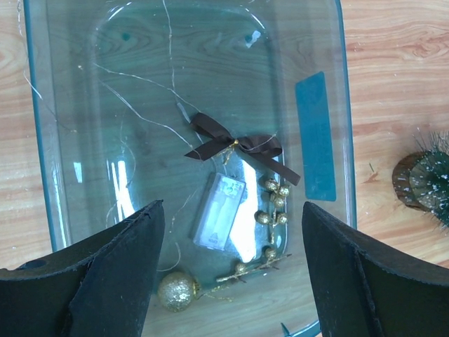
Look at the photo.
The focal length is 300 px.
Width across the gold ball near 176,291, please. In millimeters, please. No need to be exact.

36

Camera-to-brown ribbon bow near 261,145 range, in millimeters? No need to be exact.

327

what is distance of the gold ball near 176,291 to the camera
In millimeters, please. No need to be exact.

287

